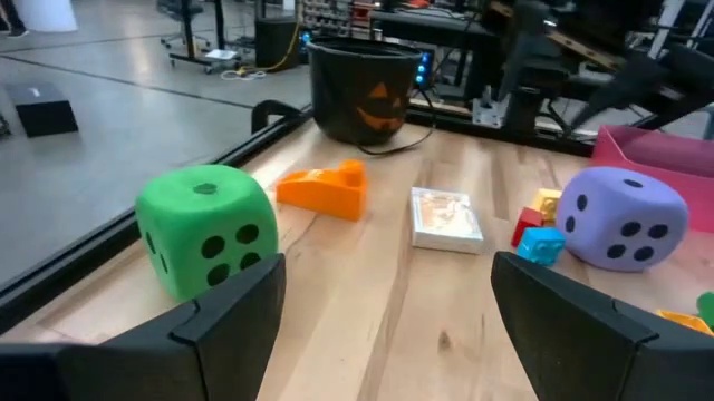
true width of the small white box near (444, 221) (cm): 6.7
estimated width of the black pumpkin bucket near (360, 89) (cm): 14.1
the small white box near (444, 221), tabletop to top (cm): 1.9
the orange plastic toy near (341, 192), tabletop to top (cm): 5.0
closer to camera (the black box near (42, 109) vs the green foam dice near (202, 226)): green foam dice
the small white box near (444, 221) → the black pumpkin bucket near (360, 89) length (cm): 23.0
